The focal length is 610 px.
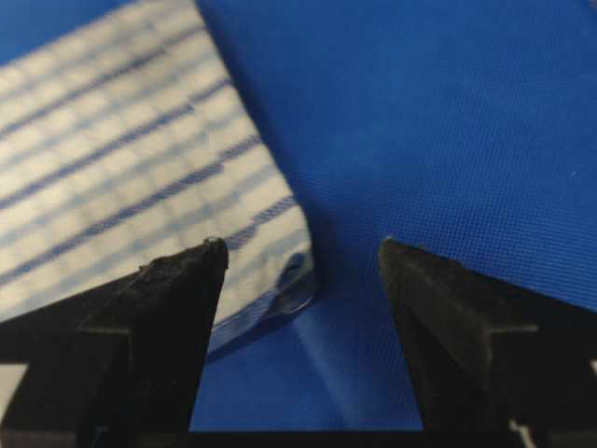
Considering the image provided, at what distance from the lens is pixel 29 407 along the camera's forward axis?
0.239 ft

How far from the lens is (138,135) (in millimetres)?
217

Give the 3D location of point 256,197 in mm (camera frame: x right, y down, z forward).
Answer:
(-13, -12, 206)

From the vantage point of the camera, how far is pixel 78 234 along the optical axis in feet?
0.676

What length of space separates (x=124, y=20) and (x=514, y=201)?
0.531 feet

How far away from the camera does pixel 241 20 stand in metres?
0.243

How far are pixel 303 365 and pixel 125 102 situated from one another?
0.376 ft

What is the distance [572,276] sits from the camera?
20.0 cm

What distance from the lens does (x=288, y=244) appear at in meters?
0.198

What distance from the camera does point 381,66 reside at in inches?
9.11

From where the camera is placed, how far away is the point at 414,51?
233mm

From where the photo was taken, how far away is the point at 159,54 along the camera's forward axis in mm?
229

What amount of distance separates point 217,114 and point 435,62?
8.5 centimetres

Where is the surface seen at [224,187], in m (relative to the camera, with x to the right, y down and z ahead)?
(-0.024, -0.016, 0.209)

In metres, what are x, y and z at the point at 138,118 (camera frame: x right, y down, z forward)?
(-0.057, -0.042, 0.220)

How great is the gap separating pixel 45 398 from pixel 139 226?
135 millimetres
